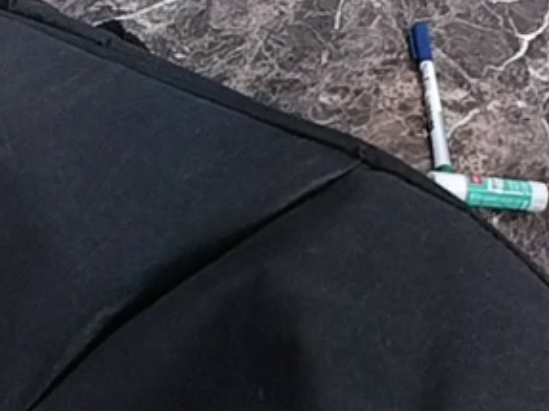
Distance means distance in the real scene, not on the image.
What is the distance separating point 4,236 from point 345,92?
0.272 meters

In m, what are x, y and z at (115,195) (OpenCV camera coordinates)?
(-0.056, -0.004, 0.228)

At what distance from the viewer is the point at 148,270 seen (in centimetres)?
20.8

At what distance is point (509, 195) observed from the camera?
401mm

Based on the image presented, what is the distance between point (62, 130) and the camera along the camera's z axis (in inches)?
9.83

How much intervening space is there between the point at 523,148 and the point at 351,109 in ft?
0.421

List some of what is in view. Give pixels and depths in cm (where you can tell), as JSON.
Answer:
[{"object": "student bag", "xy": [111, 343]}, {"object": "green-labelled tube", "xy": [494, 192], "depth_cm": 40.0}, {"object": "blue-capped marker", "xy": [429, 94], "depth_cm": 44.9}]

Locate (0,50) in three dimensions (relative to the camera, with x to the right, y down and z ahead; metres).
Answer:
(-0.127, -0.072, 0.280)

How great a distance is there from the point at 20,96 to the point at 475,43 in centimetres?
36.4

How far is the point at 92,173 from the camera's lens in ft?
0.775

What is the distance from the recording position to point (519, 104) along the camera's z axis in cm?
46.8

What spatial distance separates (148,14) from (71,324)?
302 mm

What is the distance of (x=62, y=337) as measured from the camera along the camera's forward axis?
0.213 m

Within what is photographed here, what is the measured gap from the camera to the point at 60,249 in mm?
225

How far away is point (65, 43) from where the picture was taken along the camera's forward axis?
0.277 meters
